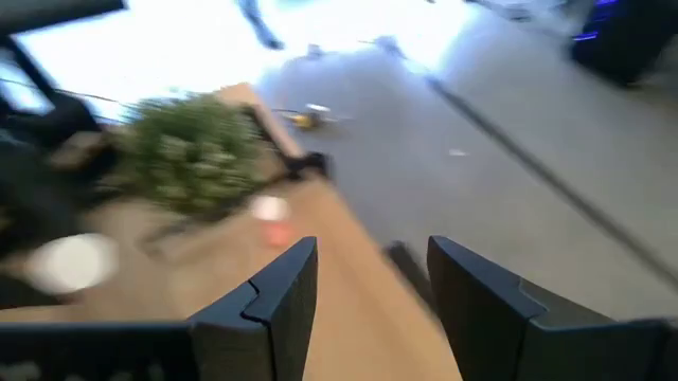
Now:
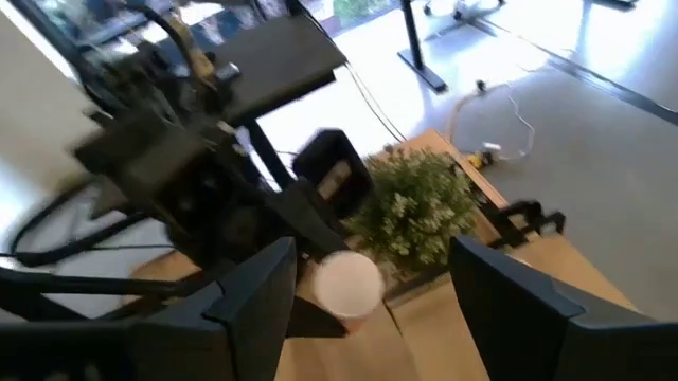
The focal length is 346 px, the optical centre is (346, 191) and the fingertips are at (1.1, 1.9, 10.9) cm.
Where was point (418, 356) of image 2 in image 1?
[185, 294]
